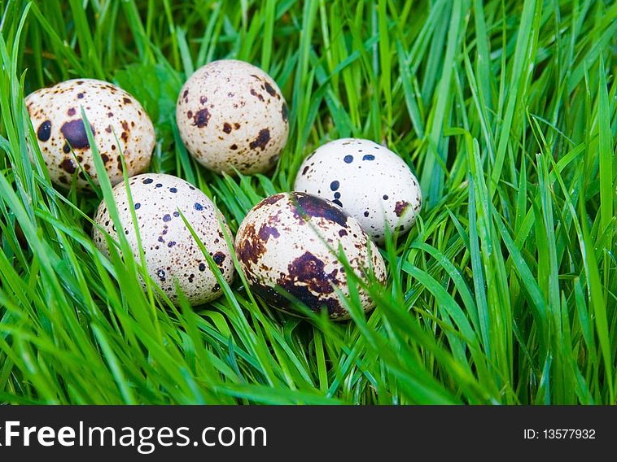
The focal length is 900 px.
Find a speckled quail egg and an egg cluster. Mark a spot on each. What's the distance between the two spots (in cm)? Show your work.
Speckled quail egg: pixel (304, 252), depth ≈ 18.4 cm
Egg cluster: pixel (230, 141), depth ≈ 20.9 cm
Difference across the image ≈ 2.9 cm
Depth difference = 20.9 - 18.4 = 2.5 cm
Distance = sqrt(difference across the image^2 + depth difference^2) = sqrt(2.9^2 + 2.5^2) = 3.8 cm
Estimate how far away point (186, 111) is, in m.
0.21
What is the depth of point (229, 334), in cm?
18.6
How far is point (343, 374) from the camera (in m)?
0.18
